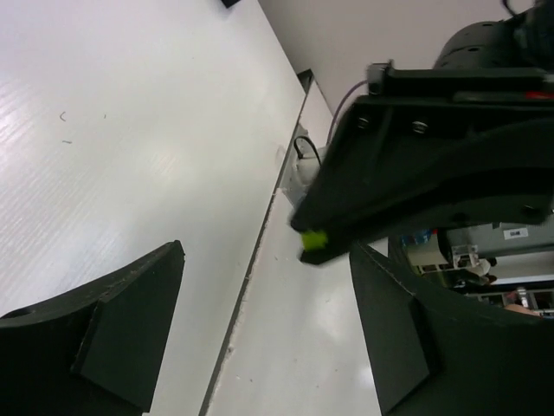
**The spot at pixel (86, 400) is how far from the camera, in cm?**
Looks like 7.8 cm.

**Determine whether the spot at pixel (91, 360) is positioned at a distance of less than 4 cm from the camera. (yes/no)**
No.

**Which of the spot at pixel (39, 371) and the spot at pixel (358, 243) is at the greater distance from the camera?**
I think the spot at pixel (358, 243).

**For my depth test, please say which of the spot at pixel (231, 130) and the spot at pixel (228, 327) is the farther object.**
Farther: the spot at pixel (231, 130)

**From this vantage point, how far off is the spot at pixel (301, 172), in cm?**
Roughly 64.8 cm from the viewpoint.

